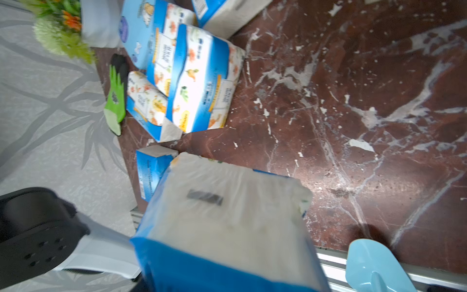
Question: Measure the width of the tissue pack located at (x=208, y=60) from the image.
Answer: About 10.0 centimeters

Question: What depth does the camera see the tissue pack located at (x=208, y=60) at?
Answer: About 21.6 centimeters

